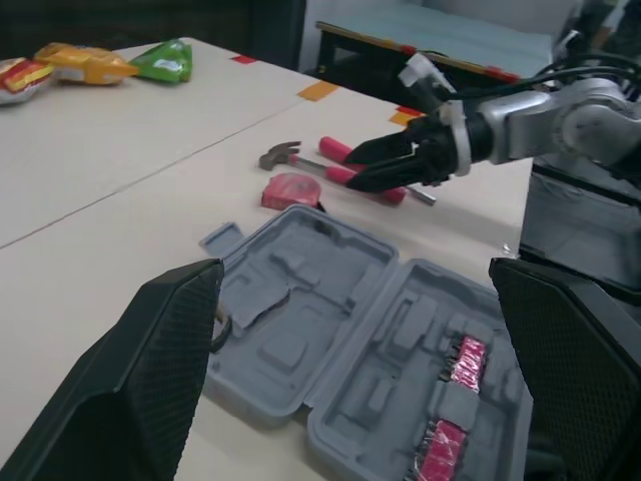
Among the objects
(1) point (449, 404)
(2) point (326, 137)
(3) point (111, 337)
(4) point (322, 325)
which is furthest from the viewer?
(2) point (326, 137)

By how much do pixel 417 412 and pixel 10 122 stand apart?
1.800 feet

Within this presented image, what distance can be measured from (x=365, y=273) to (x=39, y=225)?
286mm

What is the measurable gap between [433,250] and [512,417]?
18.1 centimetres

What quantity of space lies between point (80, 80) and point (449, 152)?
1.743ft

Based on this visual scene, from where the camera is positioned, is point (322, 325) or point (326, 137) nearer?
point (322, 325)

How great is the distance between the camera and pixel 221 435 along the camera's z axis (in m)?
0.221

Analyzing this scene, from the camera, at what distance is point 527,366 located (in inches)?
3.33

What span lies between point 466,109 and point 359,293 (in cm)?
19.3

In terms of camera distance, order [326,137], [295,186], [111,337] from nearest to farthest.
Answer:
[111,337] → [295,186] → [326,137]

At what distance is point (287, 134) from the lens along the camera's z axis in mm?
560

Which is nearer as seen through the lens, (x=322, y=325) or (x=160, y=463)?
(x=160, y=463)

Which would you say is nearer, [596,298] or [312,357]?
[596,298]

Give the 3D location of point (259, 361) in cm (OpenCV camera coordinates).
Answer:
(-4.1, 7.9, 25.7)

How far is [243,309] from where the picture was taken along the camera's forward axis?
11.20 inches

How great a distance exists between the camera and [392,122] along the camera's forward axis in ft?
2.167

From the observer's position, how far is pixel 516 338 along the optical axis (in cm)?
9.0

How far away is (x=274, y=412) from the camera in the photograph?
0.740ft

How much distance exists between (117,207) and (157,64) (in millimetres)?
348

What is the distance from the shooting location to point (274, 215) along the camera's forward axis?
14.73 inches

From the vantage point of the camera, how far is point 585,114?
31.9 cm

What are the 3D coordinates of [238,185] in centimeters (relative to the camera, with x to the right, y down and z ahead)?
(-9.3, -6.0, 43.9)

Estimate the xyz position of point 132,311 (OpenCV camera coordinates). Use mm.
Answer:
(-33, 13, 69)
